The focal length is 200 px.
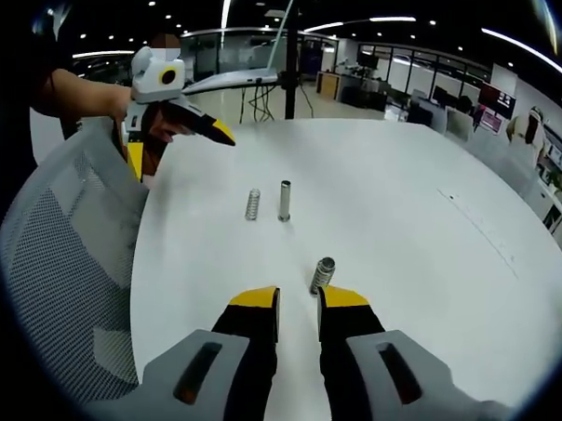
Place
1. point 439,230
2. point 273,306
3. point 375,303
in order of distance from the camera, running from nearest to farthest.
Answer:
point 273,306, point 375,303, point 439,230

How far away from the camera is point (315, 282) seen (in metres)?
0.171

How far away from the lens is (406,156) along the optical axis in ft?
1.494

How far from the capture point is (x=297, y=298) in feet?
0.600

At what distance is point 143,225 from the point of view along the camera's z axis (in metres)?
0.247

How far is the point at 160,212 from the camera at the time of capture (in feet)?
0.883

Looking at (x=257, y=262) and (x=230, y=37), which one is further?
(x=230, y=37)

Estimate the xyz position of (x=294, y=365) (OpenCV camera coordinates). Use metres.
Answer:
(0.009, 0.135, 0.131)

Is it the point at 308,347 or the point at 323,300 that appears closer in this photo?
the point at 323,300

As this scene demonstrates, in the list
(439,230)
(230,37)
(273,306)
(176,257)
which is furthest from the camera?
(230,37)

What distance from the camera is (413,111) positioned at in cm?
323.3

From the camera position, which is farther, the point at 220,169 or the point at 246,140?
the point at 246,140

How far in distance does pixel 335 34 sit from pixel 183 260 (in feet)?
22.136

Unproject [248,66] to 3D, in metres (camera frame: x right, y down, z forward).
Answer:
(-0.894, -3.733, 4.102)

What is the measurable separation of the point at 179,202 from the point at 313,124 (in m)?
0.481

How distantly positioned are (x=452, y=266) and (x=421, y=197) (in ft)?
0.537

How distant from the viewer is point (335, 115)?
128.44 inches

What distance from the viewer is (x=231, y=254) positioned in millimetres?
222

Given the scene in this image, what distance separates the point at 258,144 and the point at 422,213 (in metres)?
0.384

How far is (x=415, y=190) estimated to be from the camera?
1.082ft

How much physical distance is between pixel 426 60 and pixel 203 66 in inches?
234.26

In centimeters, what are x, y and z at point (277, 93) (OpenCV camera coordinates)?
(-9.8, -252.3, 373.2)

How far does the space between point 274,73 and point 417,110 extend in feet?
14.487
